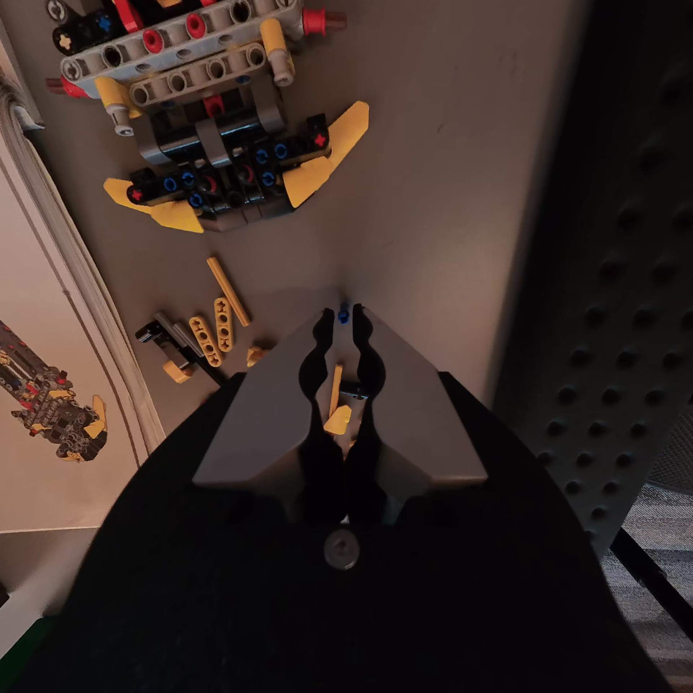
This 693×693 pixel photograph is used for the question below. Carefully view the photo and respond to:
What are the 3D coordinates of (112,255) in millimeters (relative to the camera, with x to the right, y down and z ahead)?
(-124, -48, 154)

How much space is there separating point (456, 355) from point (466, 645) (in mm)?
144

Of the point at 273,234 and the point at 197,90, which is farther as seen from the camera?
the point at 273,234

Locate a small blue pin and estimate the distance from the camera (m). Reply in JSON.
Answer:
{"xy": [342, 314], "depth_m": 0.158}

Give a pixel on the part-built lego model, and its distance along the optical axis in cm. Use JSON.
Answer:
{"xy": [225, 142], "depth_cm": 11.2}

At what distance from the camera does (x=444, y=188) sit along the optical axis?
13.9 cm

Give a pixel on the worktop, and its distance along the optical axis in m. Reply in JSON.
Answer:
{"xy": [431, 187], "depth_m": 0.139}

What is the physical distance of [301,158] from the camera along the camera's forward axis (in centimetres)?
11.7

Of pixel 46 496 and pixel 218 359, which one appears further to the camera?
pixel 46 496

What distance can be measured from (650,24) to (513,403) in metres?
0.158

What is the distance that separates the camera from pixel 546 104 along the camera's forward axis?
0.415 feet

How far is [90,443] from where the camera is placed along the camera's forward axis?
19.8cm

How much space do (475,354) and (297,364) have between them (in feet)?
0.384

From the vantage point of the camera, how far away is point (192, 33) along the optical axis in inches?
3.85

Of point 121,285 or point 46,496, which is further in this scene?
point 46,496

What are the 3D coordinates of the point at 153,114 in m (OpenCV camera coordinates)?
(-0.078, -0.094, 0.117)

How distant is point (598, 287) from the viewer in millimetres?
133

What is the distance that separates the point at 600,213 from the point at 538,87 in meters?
0.060

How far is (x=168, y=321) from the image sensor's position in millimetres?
165

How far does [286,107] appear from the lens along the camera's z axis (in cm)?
12.8
